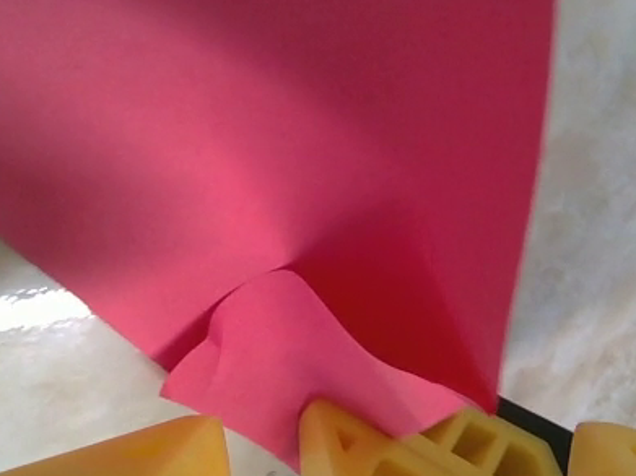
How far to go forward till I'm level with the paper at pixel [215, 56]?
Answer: 36 mm.
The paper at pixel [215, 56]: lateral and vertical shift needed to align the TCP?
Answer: Left: 30 mm, up: 50 mm.
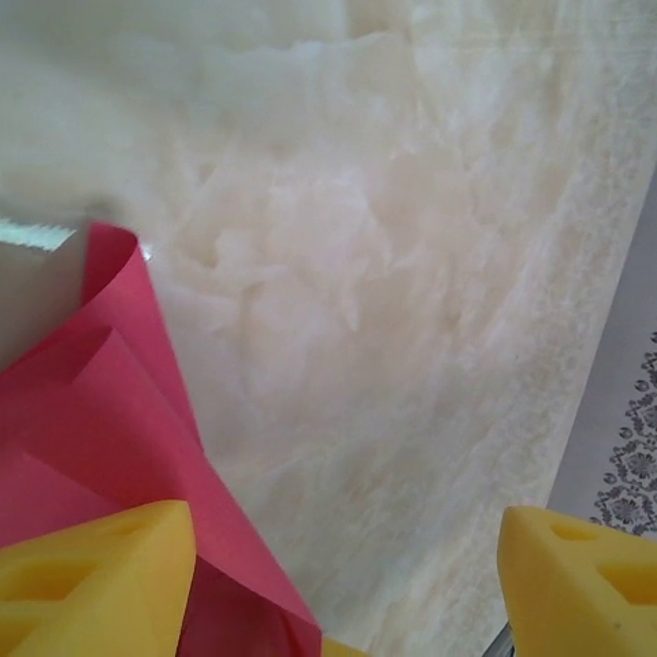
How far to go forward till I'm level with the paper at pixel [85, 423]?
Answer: 15 mm.
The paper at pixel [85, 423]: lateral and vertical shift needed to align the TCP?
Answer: Left: 50 mm, up: 12 mm.
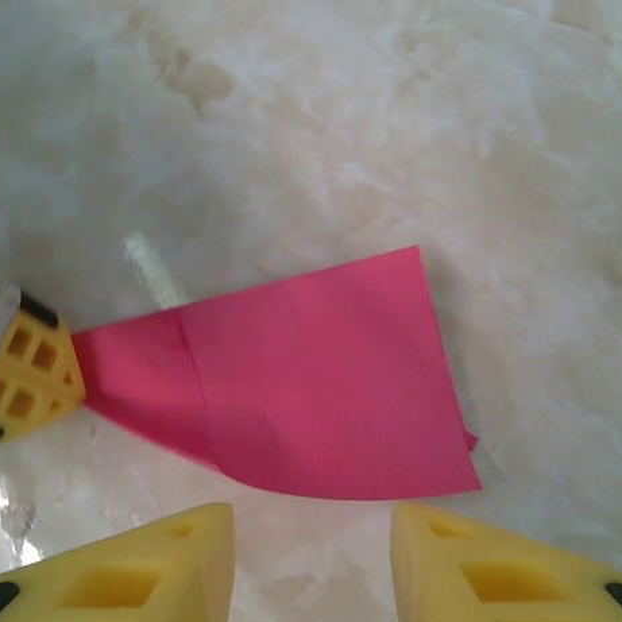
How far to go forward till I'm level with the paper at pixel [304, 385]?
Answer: 117 mm.
